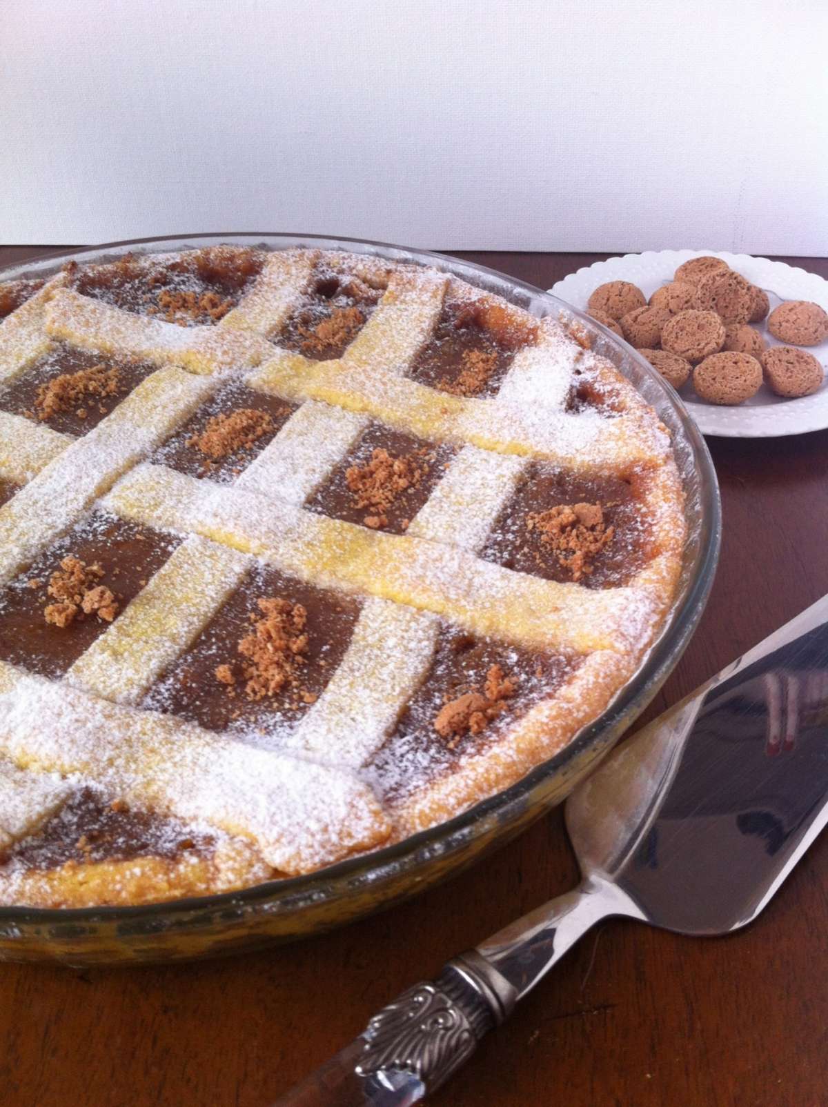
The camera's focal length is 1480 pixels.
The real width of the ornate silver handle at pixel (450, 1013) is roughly 2.0cm.
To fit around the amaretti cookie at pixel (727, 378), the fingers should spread 2.7cm.
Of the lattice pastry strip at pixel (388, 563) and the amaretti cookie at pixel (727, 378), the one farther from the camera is the amaretti cookie.
